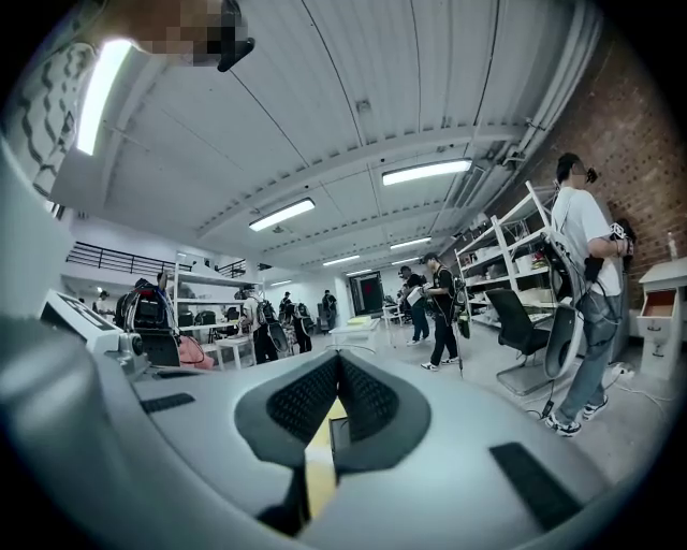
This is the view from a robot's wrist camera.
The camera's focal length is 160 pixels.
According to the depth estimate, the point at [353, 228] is 3.71 metres from the camera.
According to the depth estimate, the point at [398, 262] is 4.74 metres from the camera.
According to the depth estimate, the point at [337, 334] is 2.07 metres from the camera.
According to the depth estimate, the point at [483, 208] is 2.84 metres from the camera.
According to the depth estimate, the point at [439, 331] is 2.00 metres from the camera.
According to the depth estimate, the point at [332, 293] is 4.41 metres from the camera.
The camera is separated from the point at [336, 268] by 4.65 metres.
